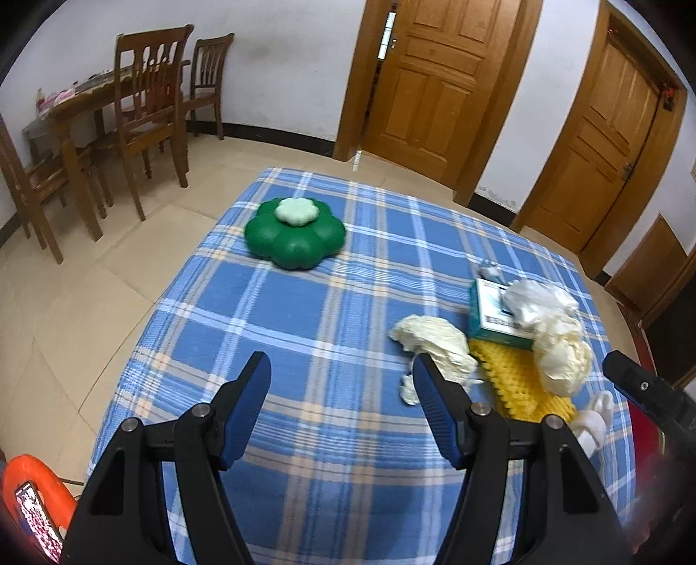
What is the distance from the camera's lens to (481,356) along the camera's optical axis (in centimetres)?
18.9

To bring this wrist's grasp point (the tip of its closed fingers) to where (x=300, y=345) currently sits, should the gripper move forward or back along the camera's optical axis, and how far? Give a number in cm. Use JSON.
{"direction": "forward", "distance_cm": 5.7}

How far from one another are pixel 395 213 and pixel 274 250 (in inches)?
6.91

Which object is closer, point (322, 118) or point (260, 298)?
point (260, 298)

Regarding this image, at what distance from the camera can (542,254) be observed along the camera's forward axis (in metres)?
0.355

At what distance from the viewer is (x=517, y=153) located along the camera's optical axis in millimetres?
1242

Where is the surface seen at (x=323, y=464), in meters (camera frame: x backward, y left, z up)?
(-0.136, 0.013, -0.108)

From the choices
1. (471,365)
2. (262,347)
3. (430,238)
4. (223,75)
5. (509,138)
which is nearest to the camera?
(471,365)

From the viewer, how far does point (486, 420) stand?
0.217ft

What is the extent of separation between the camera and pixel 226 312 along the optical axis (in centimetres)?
19.3

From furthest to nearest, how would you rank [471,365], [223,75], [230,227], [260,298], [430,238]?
[223,75]
[430,238]
[230,227]
[260,298]
[471,365]

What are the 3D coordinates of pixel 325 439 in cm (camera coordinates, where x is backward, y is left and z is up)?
(-14.8, 1.2, -9.5)

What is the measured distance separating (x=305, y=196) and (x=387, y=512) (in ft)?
1.086

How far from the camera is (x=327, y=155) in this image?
1.738m

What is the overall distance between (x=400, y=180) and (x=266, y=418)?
70.65 inches

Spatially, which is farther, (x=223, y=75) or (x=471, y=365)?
(x=223, y=75)

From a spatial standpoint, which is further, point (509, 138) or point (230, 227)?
point (509, 138)

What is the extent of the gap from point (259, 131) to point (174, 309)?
2.045 metres

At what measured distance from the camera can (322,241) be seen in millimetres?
235

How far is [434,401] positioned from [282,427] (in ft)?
0.345

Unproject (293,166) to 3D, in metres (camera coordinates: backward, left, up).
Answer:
(-1.587, 0.329, 0.786)

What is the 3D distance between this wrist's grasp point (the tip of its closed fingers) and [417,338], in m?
0.061

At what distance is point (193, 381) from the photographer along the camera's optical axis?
0.153 meters

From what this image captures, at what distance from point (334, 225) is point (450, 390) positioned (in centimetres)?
19.4

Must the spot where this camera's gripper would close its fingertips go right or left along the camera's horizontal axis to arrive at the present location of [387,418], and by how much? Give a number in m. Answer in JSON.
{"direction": "right", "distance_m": 0.029}

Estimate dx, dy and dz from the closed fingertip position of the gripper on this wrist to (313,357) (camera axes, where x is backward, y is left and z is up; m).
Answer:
(-0.053, 0.022, -0.015)

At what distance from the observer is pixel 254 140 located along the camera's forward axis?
5.932ft
